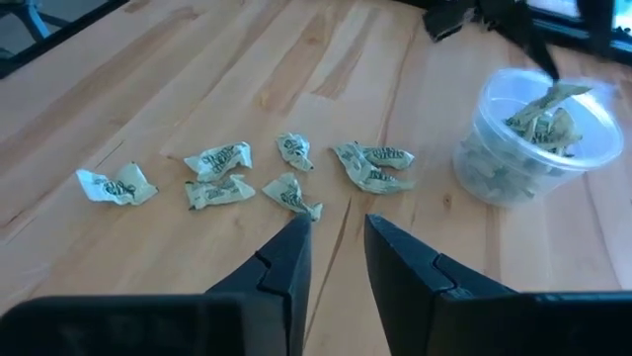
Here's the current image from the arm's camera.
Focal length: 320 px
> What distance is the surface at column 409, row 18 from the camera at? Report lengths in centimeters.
49 centimeters
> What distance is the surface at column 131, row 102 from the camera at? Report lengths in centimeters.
32 centimeters
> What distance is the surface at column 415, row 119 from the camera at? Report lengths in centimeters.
35 centimeters
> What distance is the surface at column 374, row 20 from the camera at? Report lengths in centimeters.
47 centimeters
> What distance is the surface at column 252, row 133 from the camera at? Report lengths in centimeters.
31 centimeters
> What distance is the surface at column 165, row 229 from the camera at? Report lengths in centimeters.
24 centimeters
